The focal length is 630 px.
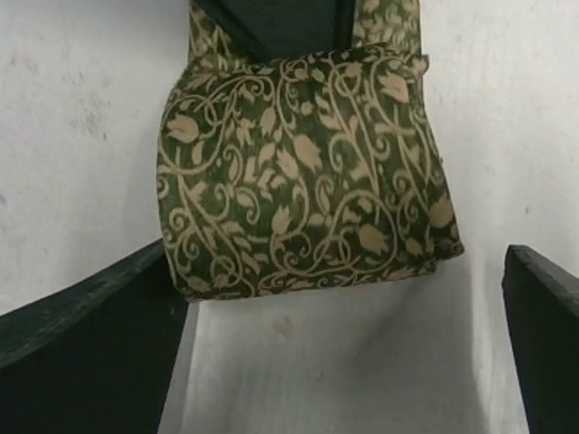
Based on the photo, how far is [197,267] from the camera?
12.7 cm

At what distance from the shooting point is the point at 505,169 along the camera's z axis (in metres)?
0.17

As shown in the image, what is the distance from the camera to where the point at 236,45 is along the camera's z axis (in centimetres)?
13.9

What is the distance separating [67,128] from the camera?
17.2 centimetres

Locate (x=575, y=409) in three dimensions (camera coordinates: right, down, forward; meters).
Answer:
(0.045, 0.030, 0.095)

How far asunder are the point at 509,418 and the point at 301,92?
100 millimetres

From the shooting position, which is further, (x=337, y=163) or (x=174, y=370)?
(x=174, y=370)

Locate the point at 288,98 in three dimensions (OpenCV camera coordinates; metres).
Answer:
(0.000, -0.024, 0.127)

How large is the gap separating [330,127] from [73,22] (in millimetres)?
94

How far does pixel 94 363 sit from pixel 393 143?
6.6cm

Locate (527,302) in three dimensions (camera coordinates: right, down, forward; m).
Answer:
(0.048, 0.017, 0.122)

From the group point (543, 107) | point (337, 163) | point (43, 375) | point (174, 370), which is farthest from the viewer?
point (543, 107)

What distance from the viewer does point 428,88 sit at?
179 millimetres

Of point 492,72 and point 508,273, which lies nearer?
point 508,273

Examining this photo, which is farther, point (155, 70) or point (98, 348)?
point (155, 70)

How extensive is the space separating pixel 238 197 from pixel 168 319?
35 mm

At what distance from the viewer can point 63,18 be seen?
7.05 inches

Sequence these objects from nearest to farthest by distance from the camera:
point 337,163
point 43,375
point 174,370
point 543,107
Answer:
point 43,375, point 337,163, point 174,370, point 543,107

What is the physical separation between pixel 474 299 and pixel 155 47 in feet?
0.37

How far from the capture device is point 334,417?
0.517 ft

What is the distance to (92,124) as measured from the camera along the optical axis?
17.2cm

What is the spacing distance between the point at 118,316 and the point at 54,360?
0.02m

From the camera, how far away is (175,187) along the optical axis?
124 millimetres
